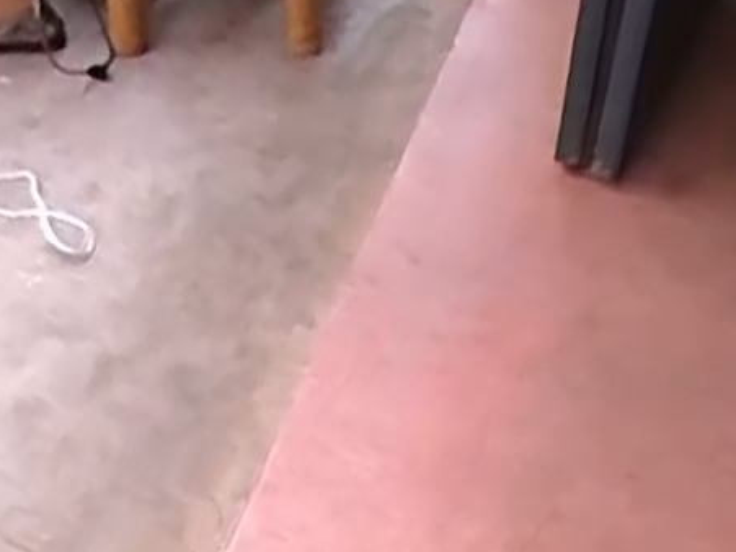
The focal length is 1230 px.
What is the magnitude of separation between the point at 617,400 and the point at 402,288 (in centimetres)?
27.3

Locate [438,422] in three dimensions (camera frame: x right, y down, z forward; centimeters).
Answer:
(6.9, 14.3, 120.0)

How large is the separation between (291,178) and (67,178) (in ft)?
0.908

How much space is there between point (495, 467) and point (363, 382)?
0.167 m

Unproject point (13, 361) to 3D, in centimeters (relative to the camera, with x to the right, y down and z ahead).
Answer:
(-36.4, 8.8, 125.8)

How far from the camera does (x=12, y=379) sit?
1.236m

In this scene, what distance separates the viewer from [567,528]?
110.3 cm

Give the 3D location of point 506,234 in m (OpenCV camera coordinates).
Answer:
(0.163, -0.049, 1.439)

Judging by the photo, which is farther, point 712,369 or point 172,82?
point 172,82

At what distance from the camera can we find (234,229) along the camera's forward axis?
4.745ft

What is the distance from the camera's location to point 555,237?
1.443 metres

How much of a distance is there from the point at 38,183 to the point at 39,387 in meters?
0.358

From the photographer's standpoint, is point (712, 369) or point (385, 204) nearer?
point (712, 369)

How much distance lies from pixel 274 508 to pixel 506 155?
0.618 m

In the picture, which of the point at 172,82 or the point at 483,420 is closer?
the point at 483,420

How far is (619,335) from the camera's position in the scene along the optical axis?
1.334m

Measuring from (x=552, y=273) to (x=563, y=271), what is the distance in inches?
0.56

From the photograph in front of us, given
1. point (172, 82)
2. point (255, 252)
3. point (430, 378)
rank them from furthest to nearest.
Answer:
1. point (172, 82)
2. point (255, 252)
3. point (430, 378)

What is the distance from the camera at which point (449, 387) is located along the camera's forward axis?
4.058ft

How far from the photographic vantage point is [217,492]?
1153 millimetres

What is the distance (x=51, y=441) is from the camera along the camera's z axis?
3.869 feet

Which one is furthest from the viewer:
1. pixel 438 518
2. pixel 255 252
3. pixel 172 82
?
pixel 172 82

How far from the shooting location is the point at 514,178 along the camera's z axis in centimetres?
149.6
